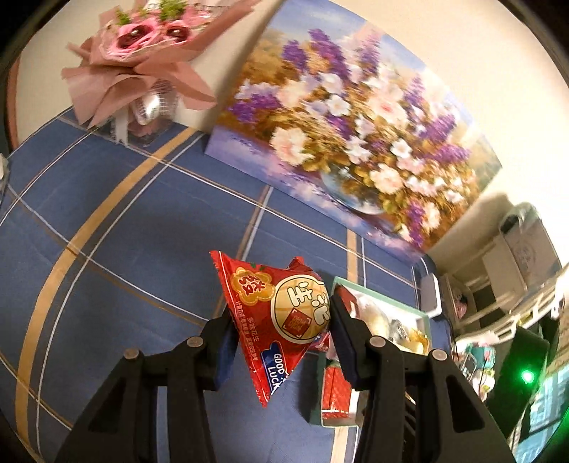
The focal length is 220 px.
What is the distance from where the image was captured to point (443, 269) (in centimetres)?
65.2

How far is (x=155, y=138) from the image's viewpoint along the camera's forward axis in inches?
14.23

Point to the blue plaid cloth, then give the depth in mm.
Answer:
(125, 249), 231 mm

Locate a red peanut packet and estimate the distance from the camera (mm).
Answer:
(281,321), 93 mm

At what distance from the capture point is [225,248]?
308 mm

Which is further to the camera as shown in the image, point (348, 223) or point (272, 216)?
point (348, 223)

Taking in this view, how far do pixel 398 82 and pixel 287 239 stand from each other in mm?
356

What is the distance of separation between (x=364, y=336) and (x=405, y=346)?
32.3 cm

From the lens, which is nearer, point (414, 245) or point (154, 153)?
point (154, 153)

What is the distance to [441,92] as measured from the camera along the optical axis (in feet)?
0.841

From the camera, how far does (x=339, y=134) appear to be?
352mm

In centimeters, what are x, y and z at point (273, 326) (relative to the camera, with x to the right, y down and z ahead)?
(-0.4, 3.6, 9.2)

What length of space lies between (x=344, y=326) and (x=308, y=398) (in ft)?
0.740

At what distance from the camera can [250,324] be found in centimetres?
9.1

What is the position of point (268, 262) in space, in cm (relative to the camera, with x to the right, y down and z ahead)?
(-2.3, 2.7, 32.9)

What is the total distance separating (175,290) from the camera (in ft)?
0.793

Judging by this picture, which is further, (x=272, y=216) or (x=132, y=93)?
(x=272, y=216)

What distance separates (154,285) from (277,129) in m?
0.325

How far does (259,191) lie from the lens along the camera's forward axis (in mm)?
407
